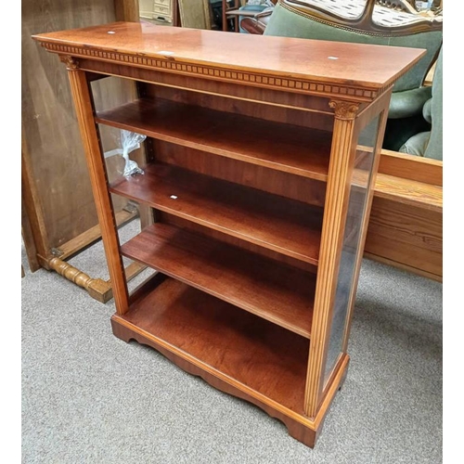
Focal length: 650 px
| the wooden shelf at pixel (227, 135) distance from viewpoint | 1.86 m |
| larger camera distance the glass pane at pixel (352, 240) or the carved cornice at pixel (217, 72) | the glass pane |
| d(the spot at (36, 281), the clear plastic wrapping at pixel (126, 148)) | 0.79 m |
